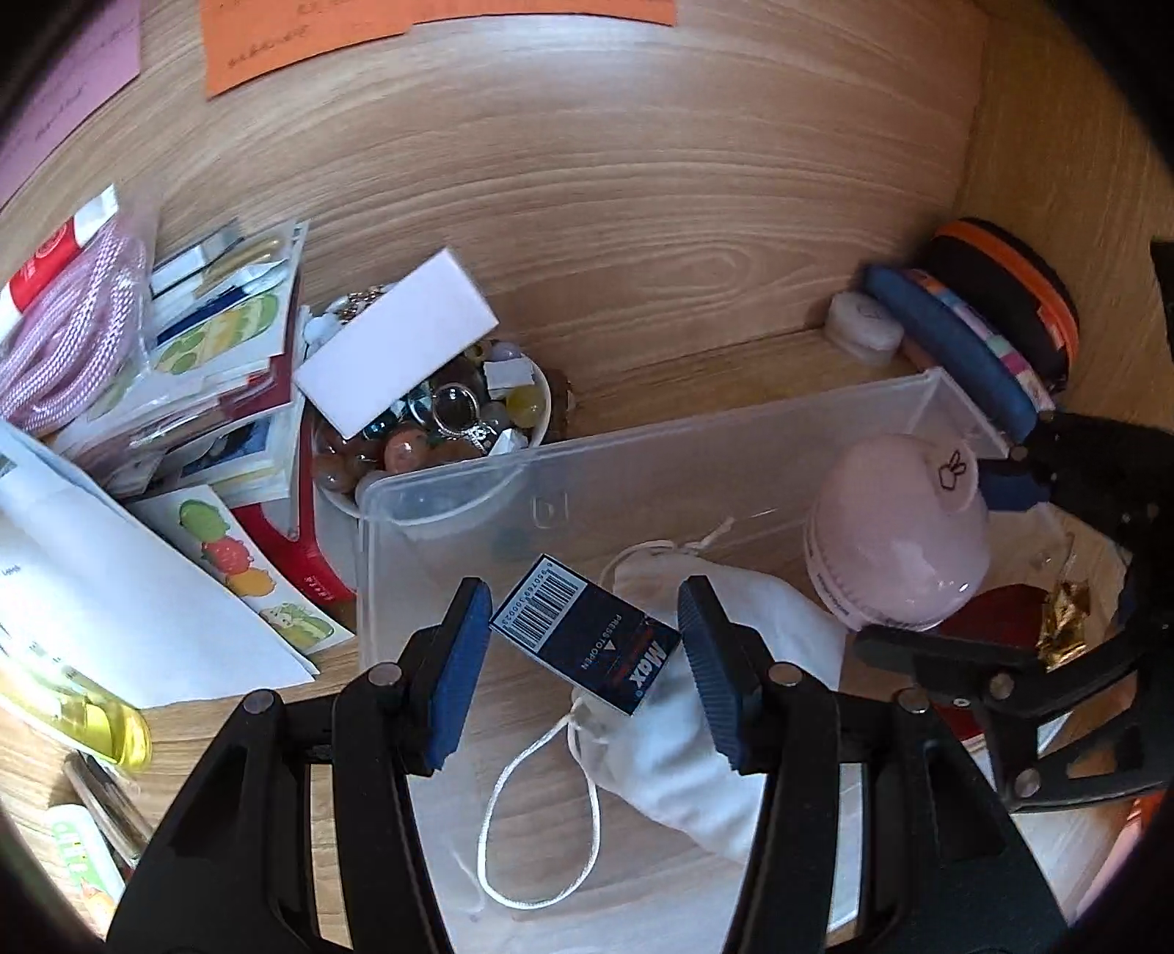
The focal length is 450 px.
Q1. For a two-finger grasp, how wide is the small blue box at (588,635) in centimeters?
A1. 2.6 cm

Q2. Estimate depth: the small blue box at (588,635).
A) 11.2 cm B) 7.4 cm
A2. A)

